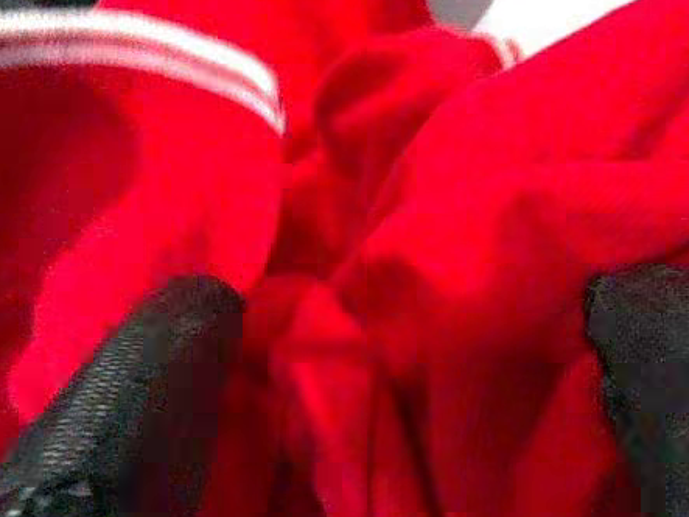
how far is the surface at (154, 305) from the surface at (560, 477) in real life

Looks like 63mm.

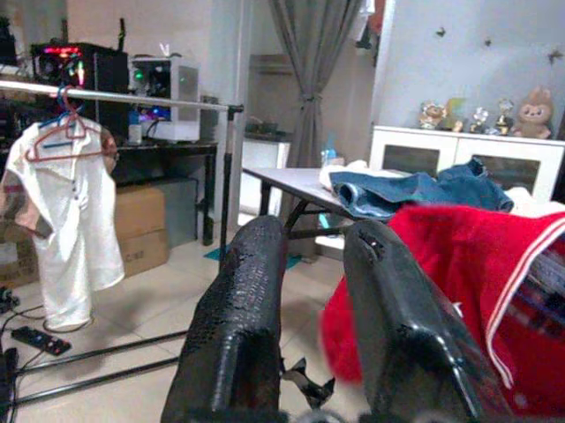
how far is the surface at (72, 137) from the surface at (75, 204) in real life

Looks like 191mm.

